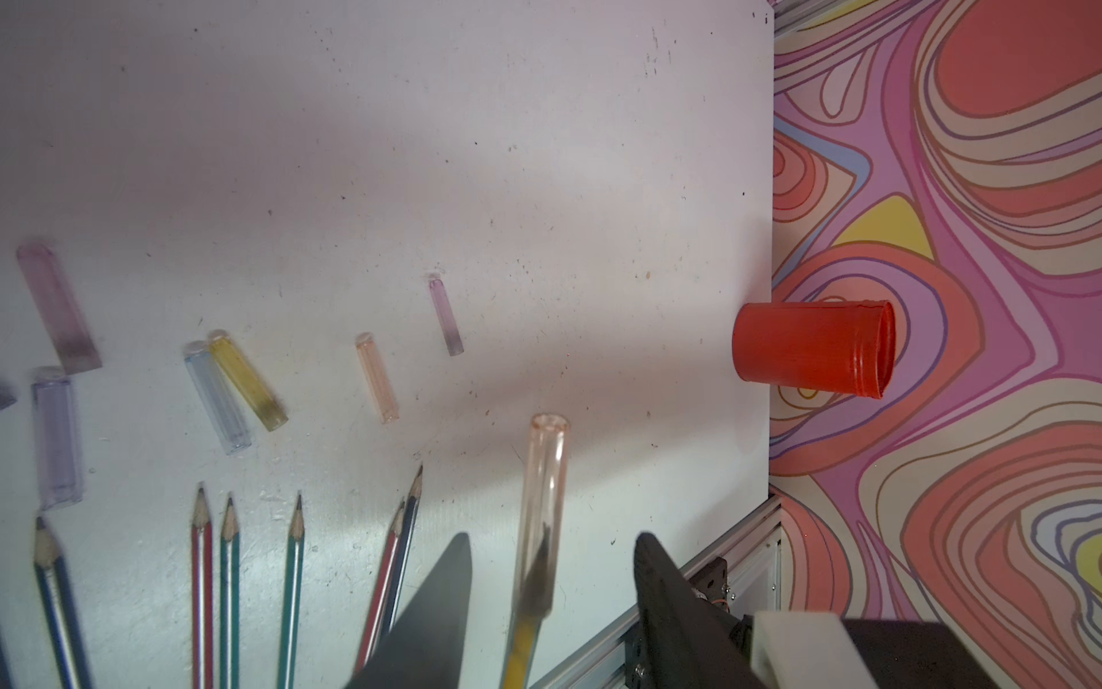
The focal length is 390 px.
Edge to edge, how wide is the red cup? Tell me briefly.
For the red cup, the width is 9.8 cm.

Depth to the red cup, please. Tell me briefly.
From the viewpoint of this photo, the red cup is 44.0 cm away.

